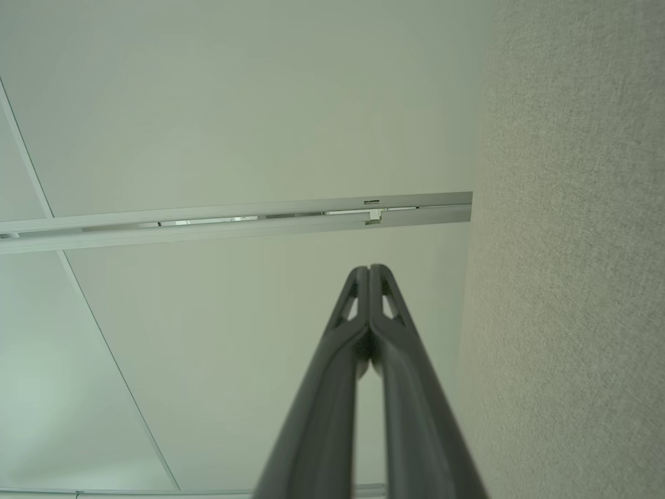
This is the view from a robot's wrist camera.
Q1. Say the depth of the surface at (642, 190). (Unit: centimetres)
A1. Maybe 13.2 centimetres.

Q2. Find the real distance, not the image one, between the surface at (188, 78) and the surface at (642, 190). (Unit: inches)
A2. Looks like 22.7 inches.

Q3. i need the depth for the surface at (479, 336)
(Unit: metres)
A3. It's 0.326 metres away.

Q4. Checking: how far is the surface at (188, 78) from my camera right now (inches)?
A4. That's 20.7 inches.

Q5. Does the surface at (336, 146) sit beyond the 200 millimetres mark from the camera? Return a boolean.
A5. true

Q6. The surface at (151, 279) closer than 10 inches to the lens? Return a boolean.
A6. false

